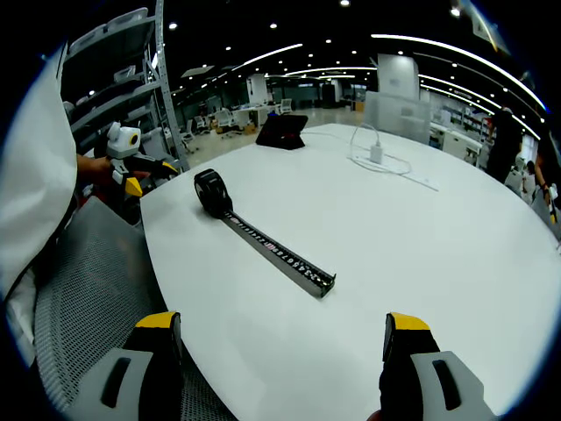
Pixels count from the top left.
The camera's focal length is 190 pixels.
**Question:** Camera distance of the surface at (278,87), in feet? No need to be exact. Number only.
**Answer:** 16

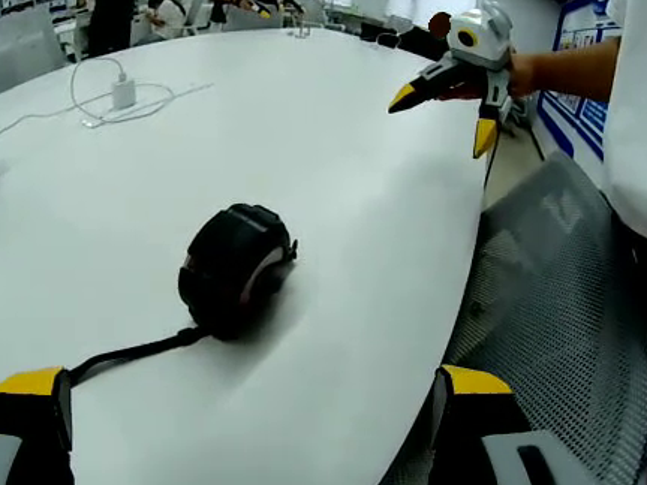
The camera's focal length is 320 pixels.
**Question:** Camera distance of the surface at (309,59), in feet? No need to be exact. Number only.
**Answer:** 3

